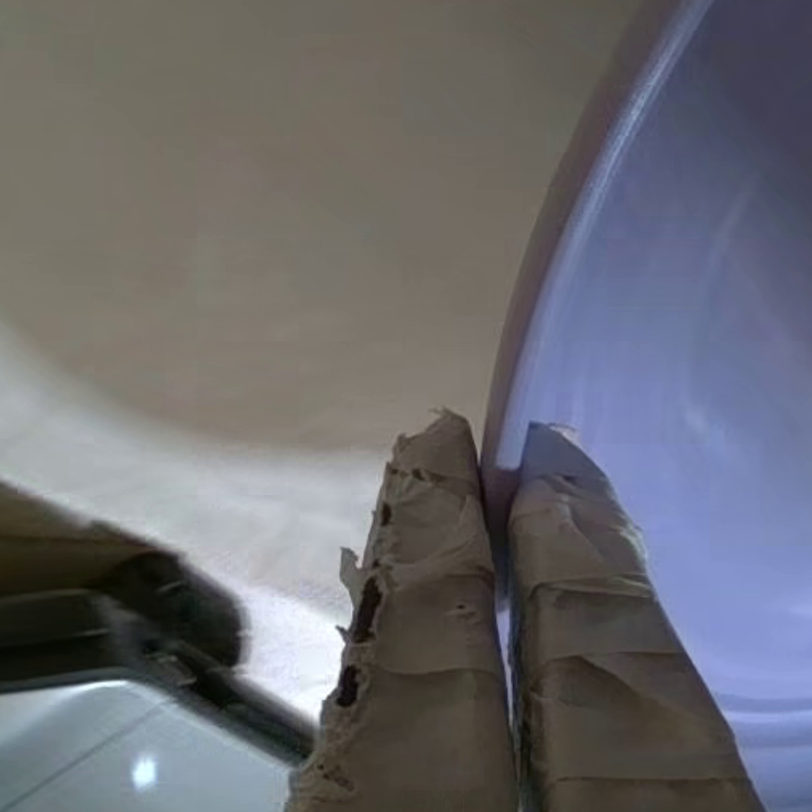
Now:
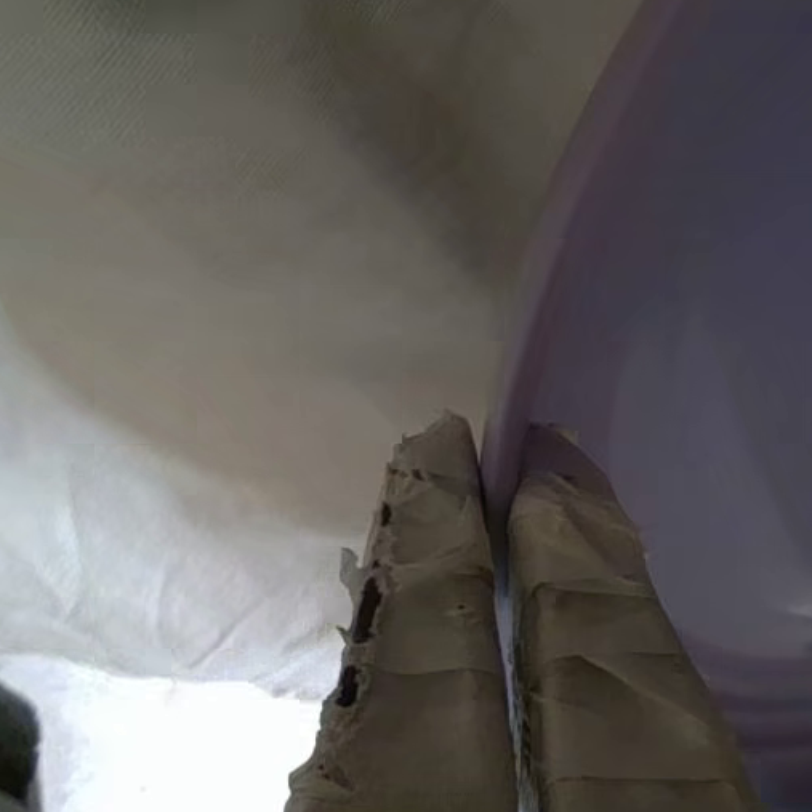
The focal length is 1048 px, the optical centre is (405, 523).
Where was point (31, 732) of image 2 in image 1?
[234, 620]
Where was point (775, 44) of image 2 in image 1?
out of view
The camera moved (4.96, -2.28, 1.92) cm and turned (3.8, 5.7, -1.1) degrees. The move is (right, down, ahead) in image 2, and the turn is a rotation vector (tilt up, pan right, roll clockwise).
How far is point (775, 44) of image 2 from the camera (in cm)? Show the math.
Match in image 1: out of view, so can't triangulate
Estimated depth ≈ 13.7 cm
